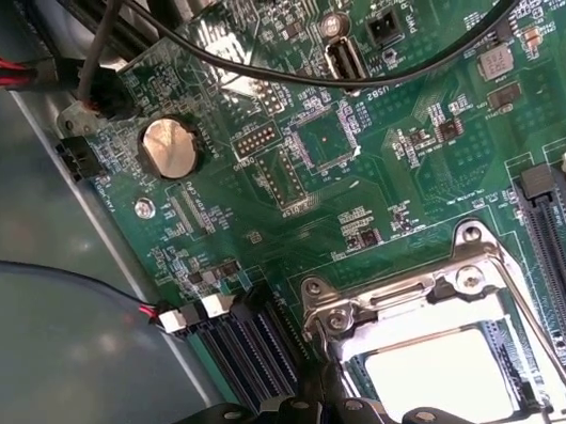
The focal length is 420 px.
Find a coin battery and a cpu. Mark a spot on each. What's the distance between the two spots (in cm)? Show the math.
Coin battery: pixel (171, 146), depth ≈ 14.3 cm
Cpu: pixel (443, 373), depth ≈ 14.6 cm
Gap in the image plane ≈ 12.2 cm
Depth gap = 14.6 - 14.3 = 0.3 cm
Distance = √(gap in the image plane² + depth gap²) = √(12.2² + 0.3²) = 12.2 cm
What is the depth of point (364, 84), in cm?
10.5
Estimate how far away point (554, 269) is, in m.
0.129
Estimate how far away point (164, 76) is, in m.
0.139
